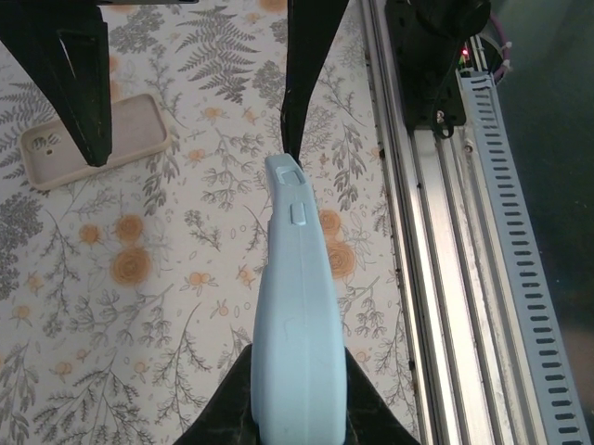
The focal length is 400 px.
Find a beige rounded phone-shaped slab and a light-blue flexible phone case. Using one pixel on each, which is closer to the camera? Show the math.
Beige rounded phone-shaped slab: pixel (56, 166), depth ~ 42.5 cm
Light-blue flexible phone case: pixel (299, 366), depth ~ 6.6 cm
Depths: 6.6 < 42.5
Closer to the camera: light-blue flexible phone case
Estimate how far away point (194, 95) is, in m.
0.469
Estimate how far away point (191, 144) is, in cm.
44.6
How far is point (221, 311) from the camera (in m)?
0.384
